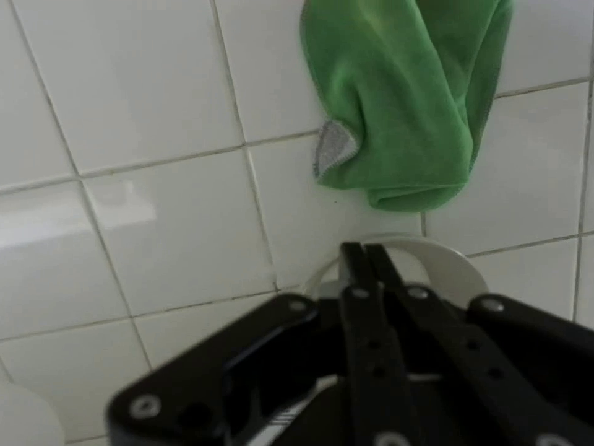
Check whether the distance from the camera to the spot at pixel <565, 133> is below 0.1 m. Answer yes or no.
no
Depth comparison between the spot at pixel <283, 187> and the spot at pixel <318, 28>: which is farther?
spot at pixel <283, 187>
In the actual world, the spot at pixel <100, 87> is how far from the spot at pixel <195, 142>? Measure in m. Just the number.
0.065
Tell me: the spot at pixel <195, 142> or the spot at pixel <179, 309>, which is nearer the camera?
spot at pixel <195, 142>
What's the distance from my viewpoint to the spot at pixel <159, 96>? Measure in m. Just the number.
0.279
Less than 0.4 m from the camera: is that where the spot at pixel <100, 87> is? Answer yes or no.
yes
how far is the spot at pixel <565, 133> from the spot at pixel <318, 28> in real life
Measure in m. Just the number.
0.177
